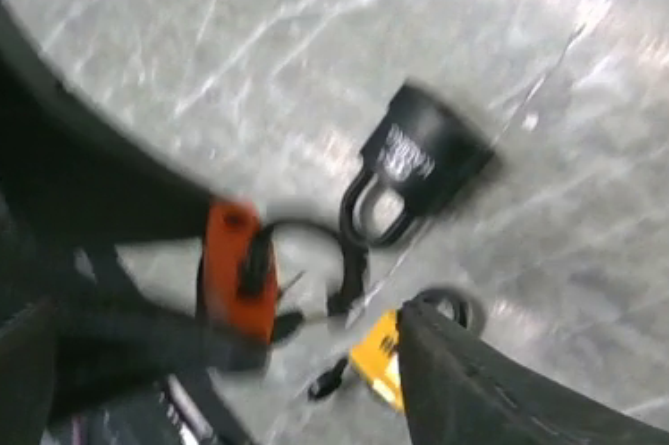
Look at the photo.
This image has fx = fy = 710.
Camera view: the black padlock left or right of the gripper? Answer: Right
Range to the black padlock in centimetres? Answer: 34.8 centimeters
